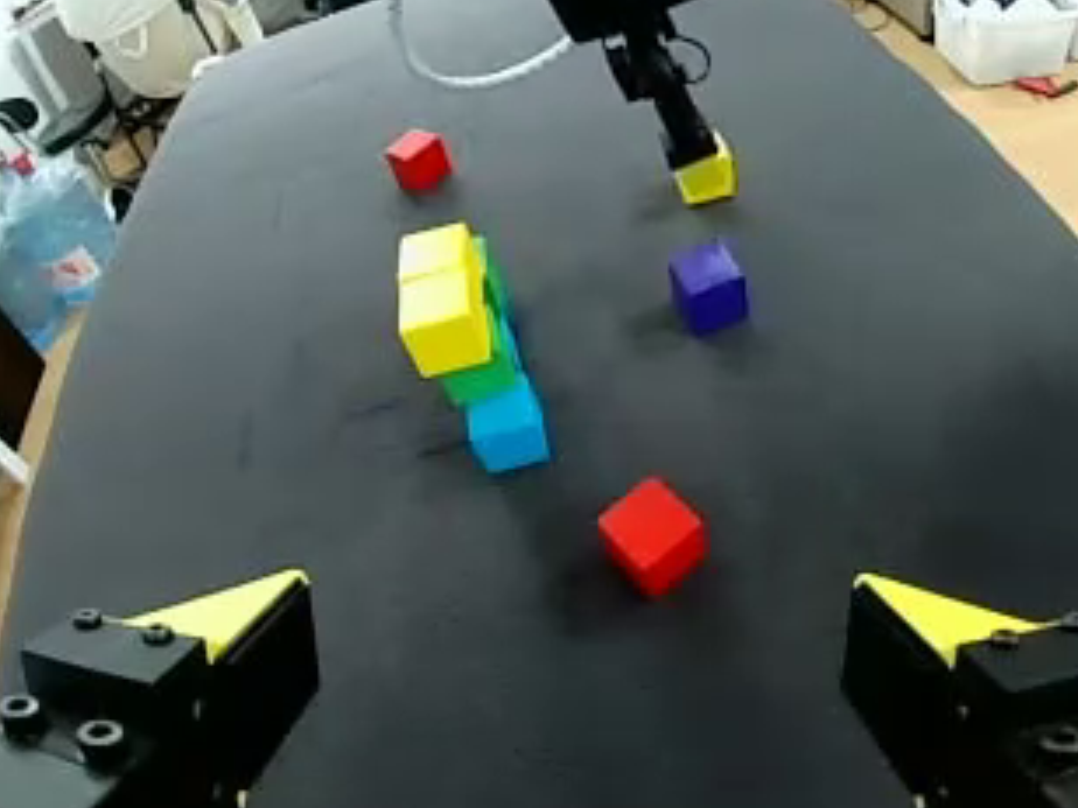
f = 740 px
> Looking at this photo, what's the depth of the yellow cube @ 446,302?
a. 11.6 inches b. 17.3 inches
a.
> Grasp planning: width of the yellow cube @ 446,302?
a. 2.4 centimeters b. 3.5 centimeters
b.
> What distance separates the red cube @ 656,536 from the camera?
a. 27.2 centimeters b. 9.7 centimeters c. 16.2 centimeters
a.
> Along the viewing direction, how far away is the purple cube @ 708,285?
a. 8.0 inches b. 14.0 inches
b.
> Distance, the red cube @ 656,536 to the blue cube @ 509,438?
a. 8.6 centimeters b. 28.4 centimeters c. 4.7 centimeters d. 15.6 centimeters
a.
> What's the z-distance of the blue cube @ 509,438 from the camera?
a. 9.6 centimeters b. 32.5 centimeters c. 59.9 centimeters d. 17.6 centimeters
b.
